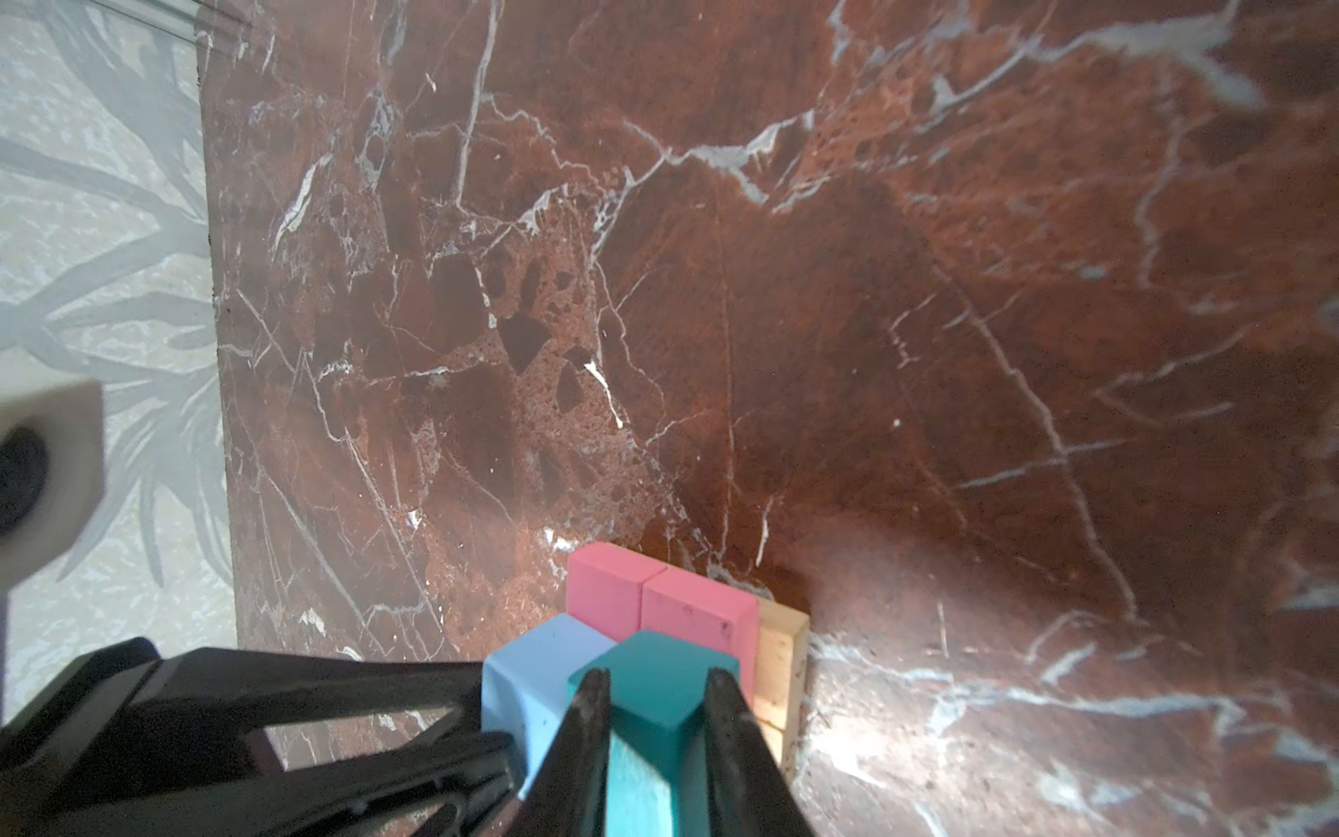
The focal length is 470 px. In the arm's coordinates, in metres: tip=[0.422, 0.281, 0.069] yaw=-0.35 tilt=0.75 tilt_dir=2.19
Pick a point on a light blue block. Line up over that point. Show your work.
Light blue block: at (527, 669)
Where the gripper would land: (655, 685)
Gap right in the image ≈ -0.039 m
Gap up in the image ≈ -0.010 m, ignoring height (the point only appears above the landing spot because of the viewpoint)
Image right, in the arm's axes = (cos(yaw), sin(yaw)) = (cos(-0.35), sin(-0.35)) = (0.939, -0.343)
Image up, in the arm's axes = (-sin(yaw), cos(yaw)) = (0.343, 0.939)
Move = gap right · image right + gap up · image up = -0.039 · (0.939, -0.343) + (-0.010) · (0.343, 0.939) = (-0.040, 0.004) m
New position = tip + move = (0.422, 0.281) + (-0.040, 0.004) = (0.382, 0.285) m
Distance to move = √((-0.040)² + 0.004²) = 0.040 m
Lined up before moving (within 0.02 m)? 0.040 ≥ 0.02, so no
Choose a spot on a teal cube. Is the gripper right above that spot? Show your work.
Teal cube: at (657, 667)
Where the gripper would land: (655, 685)
Gap right in the image ≈ -0.006 m
Gap up in the image ≈ -0.003 m
Image right, in the arm's axes = (cos(yaw), sin(yaw)) = (cos(-0.35), sin(-0.35)) = (0.939, -0.343)
Image up, in the arm's axes = (-sin(yaw), cos(yaw)) = (0.343, 0.939)
Move = gap right · image right + gap up · image up = -0.006 · (0.939, -0.343) + (-0.003) · (0.343, 0.939) = (-0.007, -0.001) m
New position = tip + move = (0.422, 0.281) + (-0.007, -0.001) = (0.415, 0.280) m
Distance to move = √((-0.007)² + (-0.001)²) = 0.007 m
Lined up (within 0.02 m)? 0.007 < 0.02, so yes
